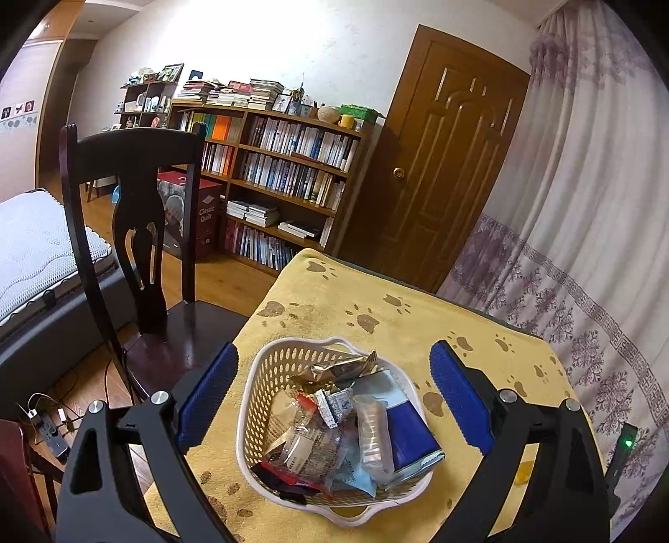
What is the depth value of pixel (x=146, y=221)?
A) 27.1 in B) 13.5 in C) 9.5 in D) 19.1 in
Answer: D
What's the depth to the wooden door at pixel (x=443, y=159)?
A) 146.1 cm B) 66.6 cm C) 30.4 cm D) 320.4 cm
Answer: A
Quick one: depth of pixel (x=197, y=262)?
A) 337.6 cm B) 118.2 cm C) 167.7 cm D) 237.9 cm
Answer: C
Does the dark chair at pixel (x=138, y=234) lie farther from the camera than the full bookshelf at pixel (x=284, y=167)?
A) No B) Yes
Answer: A
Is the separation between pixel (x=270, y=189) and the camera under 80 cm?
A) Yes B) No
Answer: B
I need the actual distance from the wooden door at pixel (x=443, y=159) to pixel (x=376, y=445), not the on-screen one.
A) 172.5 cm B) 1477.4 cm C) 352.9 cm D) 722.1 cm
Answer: A
